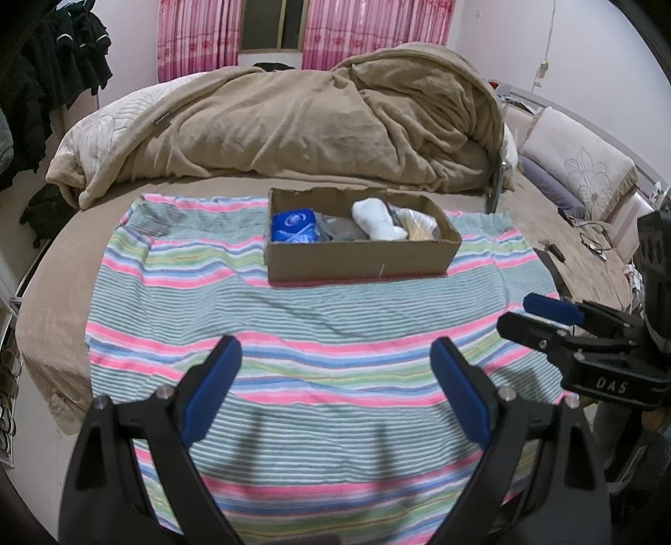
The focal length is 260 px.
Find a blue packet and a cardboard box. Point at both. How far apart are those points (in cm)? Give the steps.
Blue packet: at (297, 226), depth ~ 30.7 cm
Cardboard box: at (360, 260), depth ~ 30.7 cm
Gap in the image plane ~ 8.6 cm
Depth gap = 30.7 - 30.7 = 0.0 cm
Total distance = sqrt(gap in the image plane**2 + depth gap**2) = sqrt(8.6**2 + 0.0**2) = 8.6 cm
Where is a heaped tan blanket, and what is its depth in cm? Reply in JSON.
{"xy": [406, 116], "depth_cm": 51.7}
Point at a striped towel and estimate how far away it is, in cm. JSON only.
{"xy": [336, 432], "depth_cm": 18.0}
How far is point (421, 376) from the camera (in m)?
0.26
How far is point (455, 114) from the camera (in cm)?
51.0
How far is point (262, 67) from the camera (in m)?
1.00
